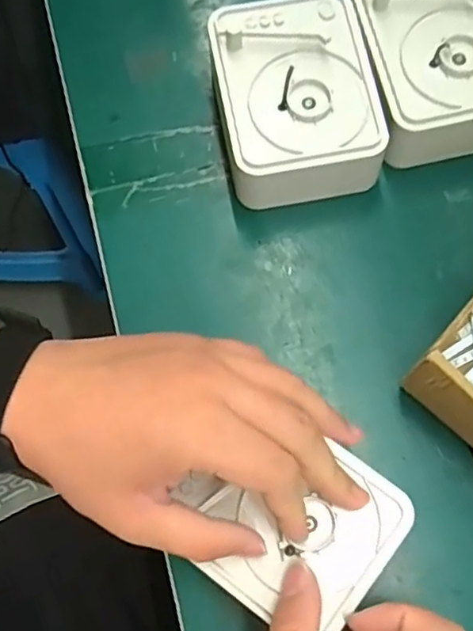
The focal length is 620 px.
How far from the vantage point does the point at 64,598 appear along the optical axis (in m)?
0.45

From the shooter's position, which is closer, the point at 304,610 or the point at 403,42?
the point at 304,610

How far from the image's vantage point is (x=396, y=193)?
0.44 meters

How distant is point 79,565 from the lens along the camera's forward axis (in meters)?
0.46

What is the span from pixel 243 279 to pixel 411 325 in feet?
0.37

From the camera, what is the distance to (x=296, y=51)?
16.47 inches

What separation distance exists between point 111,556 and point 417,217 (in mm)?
333

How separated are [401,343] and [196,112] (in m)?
0.21

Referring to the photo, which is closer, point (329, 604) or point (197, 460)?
point (197, 460)

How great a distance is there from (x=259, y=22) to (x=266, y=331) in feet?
0.65

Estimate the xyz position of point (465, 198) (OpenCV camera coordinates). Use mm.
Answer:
(156, -78, 431)

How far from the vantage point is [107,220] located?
17.11 inches

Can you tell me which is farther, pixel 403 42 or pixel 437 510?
pixel 403 42

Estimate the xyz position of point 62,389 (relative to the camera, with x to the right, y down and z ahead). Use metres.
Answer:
(-0.079, 0.034, 0.283)

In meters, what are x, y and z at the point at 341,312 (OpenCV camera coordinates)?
(0.068, -0.001, 0.402)

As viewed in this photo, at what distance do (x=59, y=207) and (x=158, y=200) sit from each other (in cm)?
51.3

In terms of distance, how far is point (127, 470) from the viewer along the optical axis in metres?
0.26

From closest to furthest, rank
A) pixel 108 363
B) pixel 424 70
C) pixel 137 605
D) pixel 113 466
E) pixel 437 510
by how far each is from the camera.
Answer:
1. pixel 113 466
2. pixel 108 363
3. pixel 437 510
4. pixel 424 70
5. pixel 137 605

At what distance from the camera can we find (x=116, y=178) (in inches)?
17.38

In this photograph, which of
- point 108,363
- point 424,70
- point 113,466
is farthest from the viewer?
point 424,70

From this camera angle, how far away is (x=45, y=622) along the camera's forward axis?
0.44 meters

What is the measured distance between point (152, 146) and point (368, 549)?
0.30 m

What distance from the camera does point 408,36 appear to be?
420mm
